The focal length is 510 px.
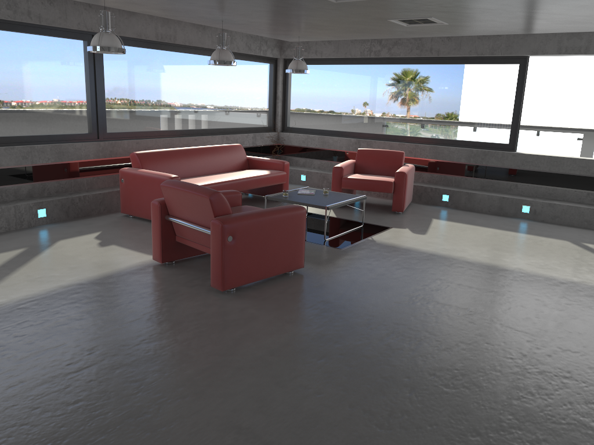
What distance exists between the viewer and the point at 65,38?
22.5 ft

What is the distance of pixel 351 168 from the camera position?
28.1ft

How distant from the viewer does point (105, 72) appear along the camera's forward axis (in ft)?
24.4

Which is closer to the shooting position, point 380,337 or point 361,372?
point 361,372

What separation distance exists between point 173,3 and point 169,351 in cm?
394

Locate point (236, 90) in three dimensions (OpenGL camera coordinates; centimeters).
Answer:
(-115, 250, -976)

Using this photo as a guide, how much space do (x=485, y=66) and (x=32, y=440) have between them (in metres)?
8.22

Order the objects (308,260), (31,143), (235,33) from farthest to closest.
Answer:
1. (235,33)
2. (31,143)
3. (308,260)

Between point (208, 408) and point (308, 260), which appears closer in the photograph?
point (208, 408)

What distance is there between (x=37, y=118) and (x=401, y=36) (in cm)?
524

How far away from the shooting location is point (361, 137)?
9877 millimetres

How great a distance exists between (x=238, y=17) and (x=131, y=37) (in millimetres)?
2033

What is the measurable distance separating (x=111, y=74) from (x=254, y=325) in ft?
17.2

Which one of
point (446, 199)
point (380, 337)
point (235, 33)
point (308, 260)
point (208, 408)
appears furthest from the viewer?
point (235, 33)

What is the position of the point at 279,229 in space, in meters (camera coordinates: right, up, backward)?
(-0.16, -0.06, -4.76)

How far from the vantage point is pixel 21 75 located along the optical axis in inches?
254

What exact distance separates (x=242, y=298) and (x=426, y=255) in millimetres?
2452

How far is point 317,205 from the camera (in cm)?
628

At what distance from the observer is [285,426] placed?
8.89ft

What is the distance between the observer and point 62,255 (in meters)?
5.36

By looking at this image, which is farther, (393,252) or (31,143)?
(31,143)

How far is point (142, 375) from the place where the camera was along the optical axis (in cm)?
315

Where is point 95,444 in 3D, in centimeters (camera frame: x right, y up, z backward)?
(-99, -109, -252)
